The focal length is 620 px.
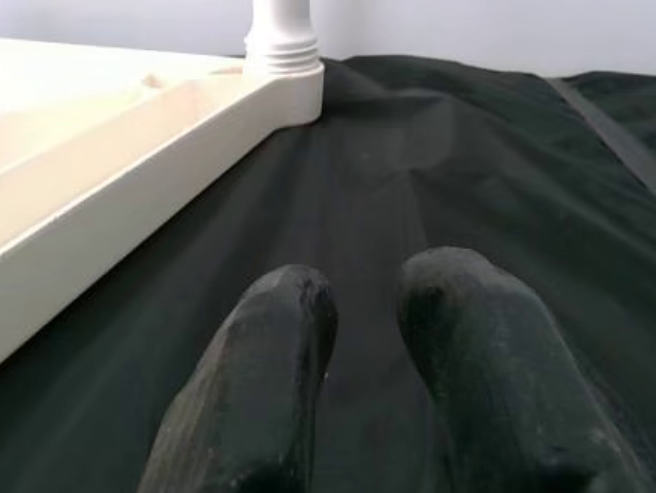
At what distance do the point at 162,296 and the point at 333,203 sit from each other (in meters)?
0.097

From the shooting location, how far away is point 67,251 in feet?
0.658

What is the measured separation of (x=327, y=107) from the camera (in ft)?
1.307

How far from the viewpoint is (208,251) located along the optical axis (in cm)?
23.9

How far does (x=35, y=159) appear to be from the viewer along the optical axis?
0.805ft

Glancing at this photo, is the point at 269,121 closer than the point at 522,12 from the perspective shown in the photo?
Yes

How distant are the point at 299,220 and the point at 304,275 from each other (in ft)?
0.579

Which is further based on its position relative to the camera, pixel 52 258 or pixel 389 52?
pixel 389 52

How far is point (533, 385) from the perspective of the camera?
6.3cm

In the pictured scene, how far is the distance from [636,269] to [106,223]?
198mm

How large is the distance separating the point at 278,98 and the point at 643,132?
235mm

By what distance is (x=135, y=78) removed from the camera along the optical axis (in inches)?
15.29

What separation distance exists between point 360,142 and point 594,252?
14.5 centimetres

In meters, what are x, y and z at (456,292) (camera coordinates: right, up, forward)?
(0.017, -0.006, 0.081)

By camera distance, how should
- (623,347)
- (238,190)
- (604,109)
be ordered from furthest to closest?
1. (604,109)
2. (238,190)
3. (623,347)

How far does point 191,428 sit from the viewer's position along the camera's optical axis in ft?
0.201

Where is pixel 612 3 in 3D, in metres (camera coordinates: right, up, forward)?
(0.217, 0.186, 0.465)

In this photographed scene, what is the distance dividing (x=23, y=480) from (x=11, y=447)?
0.041 feet

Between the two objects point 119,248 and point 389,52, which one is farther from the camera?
point 389,52

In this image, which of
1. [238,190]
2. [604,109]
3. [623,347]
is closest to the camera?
[623,347]

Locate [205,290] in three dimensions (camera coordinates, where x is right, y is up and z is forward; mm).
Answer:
(-43, -15, 215)

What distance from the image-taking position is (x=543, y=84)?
47.5cm

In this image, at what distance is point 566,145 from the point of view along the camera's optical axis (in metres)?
0.358
